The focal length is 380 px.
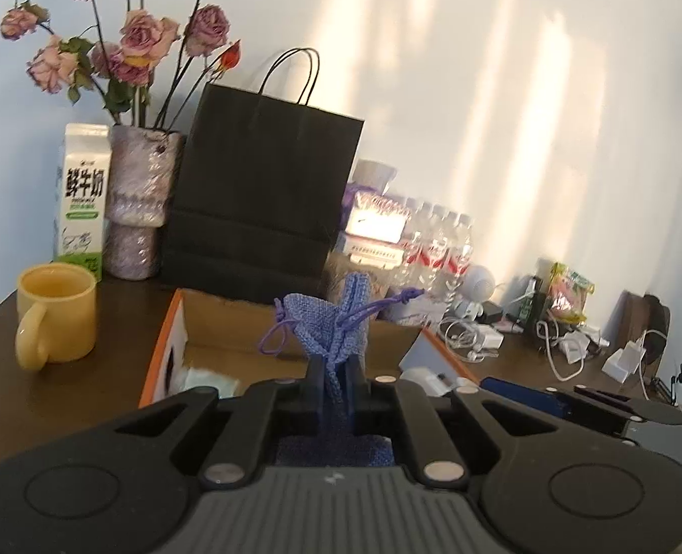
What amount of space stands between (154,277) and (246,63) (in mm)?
403

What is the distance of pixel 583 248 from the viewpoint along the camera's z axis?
2.967 feet

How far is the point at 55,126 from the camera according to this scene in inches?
19.94

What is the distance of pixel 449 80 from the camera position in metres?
0.661

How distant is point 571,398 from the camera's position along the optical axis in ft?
0.626

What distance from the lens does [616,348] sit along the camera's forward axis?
3.105 ft

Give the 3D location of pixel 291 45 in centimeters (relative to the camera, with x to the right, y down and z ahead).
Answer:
(-8.8, -41.1, 57.4)

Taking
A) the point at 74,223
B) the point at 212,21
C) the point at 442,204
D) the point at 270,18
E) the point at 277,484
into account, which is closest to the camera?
the point at 277,484

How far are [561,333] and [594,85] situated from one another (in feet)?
2.201

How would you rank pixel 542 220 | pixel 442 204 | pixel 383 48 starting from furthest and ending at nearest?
1. pixel 542 220
2. pixel 442 204
3. pixel 383 48

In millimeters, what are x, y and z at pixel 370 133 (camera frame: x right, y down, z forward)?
(56, -268, 667)

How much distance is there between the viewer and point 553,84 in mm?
713

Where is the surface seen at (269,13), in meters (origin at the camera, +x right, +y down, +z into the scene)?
(-0.125, -0.470, 0.541)

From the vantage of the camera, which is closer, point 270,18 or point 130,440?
point 130,440

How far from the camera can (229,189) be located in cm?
53.8

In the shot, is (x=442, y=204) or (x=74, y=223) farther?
(x=442, y=204)

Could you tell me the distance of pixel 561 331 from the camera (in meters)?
0.829

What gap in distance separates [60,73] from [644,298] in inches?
66.82

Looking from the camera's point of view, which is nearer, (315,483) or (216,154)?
(315,483)

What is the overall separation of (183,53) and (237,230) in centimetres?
28.0

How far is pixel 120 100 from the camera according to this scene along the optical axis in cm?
43.4

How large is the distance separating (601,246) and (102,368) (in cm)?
120.5

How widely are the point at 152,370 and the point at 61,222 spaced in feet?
1.072
